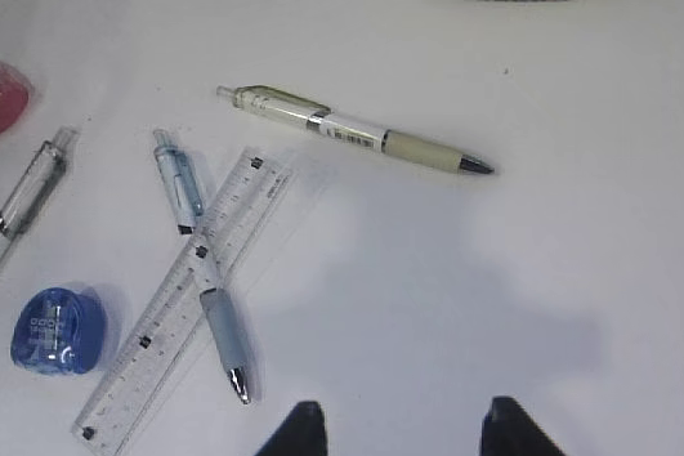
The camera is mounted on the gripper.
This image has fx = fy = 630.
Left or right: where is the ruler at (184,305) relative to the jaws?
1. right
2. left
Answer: 2
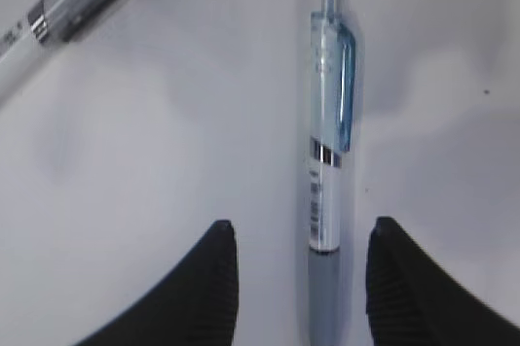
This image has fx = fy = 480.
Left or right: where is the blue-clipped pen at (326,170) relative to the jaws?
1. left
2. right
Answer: 2
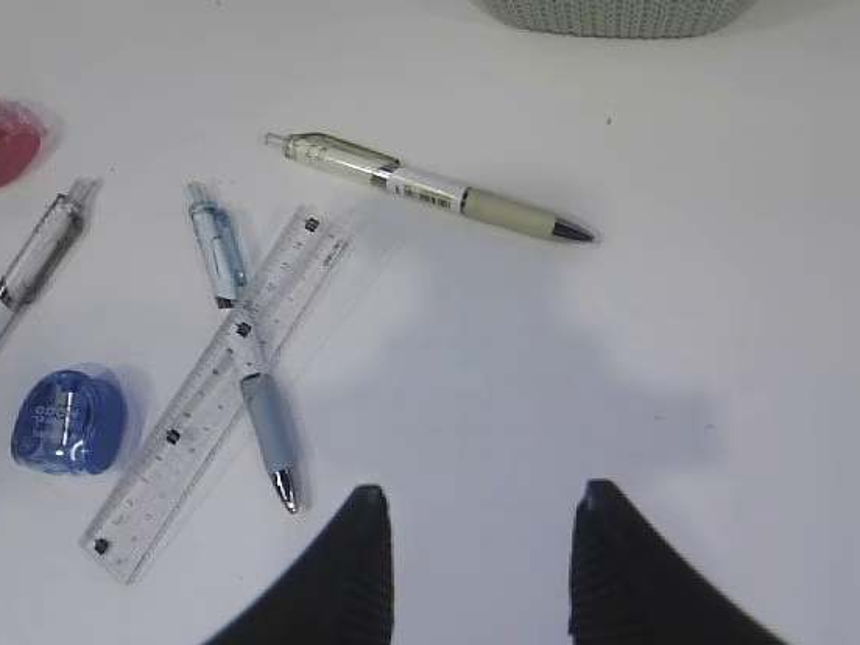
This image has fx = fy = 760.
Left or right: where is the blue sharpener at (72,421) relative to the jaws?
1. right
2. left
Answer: 2
